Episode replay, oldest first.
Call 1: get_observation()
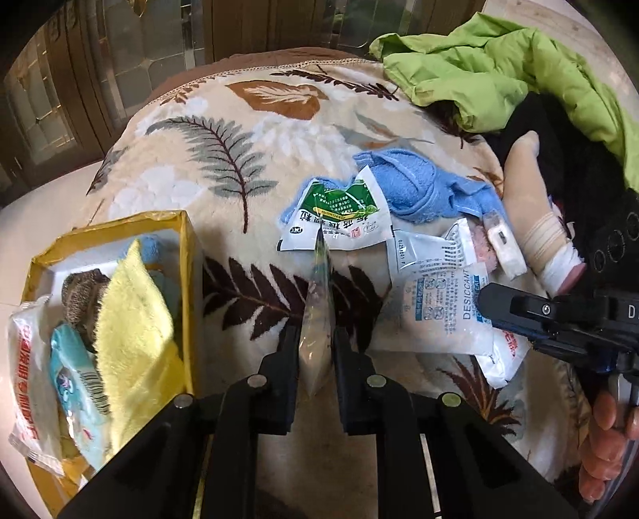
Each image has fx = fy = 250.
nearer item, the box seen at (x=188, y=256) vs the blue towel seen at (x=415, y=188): box
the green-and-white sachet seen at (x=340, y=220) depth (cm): 16
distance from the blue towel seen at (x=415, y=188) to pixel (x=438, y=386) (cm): 15
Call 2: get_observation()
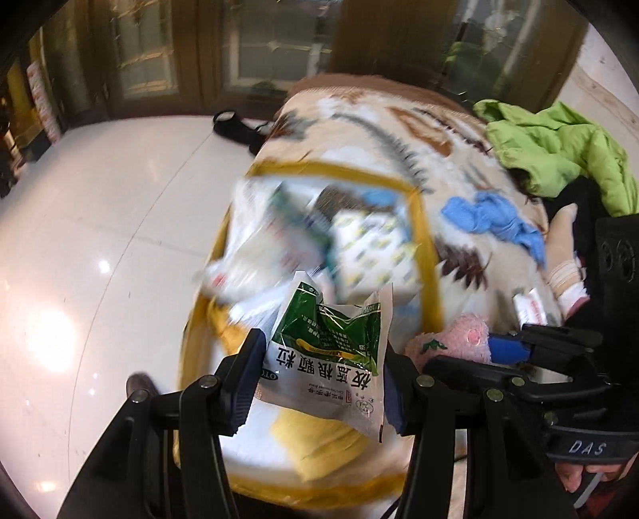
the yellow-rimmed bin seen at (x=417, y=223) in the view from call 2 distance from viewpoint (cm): 23
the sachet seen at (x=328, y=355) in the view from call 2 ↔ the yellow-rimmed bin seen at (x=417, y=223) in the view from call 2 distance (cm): 18
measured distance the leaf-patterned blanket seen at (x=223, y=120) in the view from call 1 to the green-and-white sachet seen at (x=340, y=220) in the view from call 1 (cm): 21
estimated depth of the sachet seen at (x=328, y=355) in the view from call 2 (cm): 10
